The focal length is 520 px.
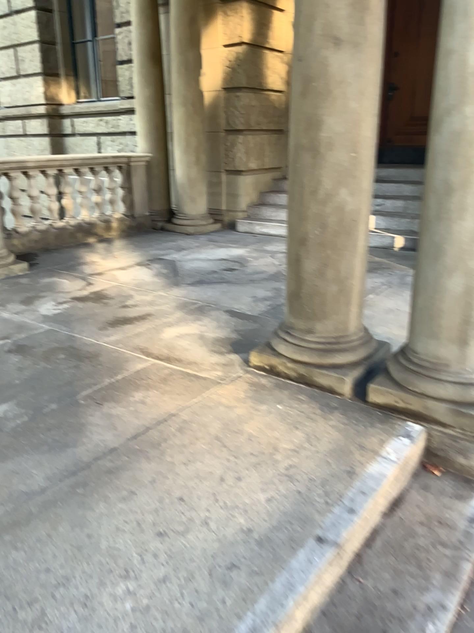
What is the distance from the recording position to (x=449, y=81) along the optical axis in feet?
6.97

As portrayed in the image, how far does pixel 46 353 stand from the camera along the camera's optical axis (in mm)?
3068

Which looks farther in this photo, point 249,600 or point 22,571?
point 22,571

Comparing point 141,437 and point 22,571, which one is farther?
point 141,437

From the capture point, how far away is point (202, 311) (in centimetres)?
375

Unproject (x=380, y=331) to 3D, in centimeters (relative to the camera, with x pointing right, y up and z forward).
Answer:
(94, -14, 339)

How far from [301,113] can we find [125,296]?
7.34 ft

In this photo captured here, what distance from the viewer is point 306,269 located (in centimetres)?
256

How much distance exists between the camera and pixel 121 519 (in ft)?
5.63

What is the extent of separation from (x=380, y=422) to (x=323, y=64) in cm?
159

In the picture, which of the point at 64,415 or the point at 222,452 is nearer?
the point at 222,452

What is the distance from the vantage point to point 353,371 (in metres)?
2.62

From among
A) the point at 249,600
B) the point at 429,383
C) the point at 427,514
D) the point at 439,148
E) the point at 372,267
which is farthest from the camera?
the point at 372,267

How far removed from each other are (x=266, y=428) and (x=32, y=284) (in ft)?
9.82

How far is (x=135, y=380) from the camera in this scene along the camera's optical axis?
2.71 m

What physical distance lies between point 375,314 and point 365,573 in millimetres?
2185

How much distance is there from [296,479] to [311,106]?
5.20 feet

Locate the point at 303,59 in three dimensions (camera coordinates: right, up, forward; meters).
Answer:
(0.30, 1.11, 2.32)

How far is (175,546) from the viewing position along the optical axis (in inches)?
63.3

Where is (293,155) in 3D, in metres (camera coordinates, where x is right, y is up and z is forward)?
(0.28, 0.73, 2.49)

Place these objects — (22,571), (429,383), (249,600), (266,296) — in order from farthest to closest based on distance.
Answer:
(266,296) > (429,383) > (22,571) > (249,600)

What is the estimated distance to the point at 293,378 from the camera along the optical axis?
2.70 metres

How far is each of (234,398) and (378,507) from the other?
868mm
